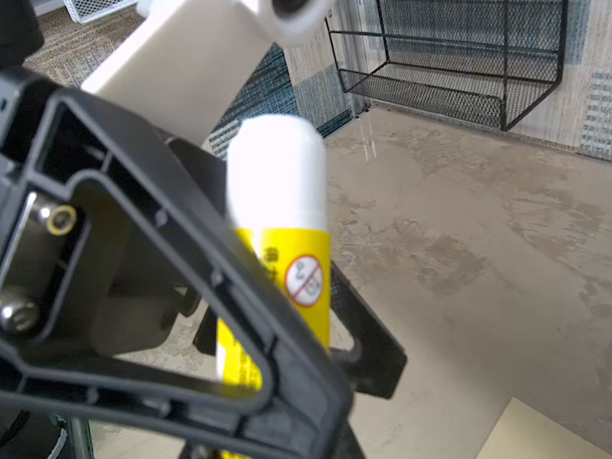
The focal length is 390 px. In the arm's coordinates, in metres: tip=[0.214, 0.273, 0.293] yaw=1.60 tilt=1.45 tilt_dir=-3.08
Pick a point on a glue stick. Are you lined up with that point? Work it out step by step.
Glue stick: pixel (272, 236)
Spot straight below the gripper: (265, 438)
Gap right in the image: about 0.015 m
Gap up in the image: about 0.015 m
Image right, in the arm's axes = (cos(yaw), sin(yaw)) = (cos(1.60), sin(1.60)) = (-0.029, 1.000)
Image up, in the arm's axes = (-sin(yaw), cos(yaw)) = (-1.000, -0.029)
Move = gap right * image right + gap up * image up = 0.015 * (-0.029, 1.000) + 0.015 * (-1.000, -0.029) = (-0.015, 0.015) m
Goal = tip + move = (0.214, 0.273) + (-0.015, 0.015) = (0.199, 0.288) m
Distance to move = sqrt((-0.015)^2 + 0.015^2) = 0.021 m
Lined up (within 0.02 m)? 0.021 >= 0.02, so no
